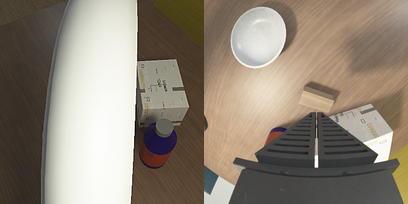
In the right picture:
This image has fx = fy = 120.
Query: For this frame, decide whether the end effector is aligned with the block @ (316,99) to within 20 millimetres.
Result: yep
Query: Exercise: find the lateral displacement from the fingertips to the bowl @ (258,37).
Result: left 93 millimetres
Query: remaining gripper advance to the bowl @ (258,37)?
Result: 82 millimetres
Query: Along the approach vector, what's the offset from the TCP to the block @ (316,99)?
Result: 66 millimetres
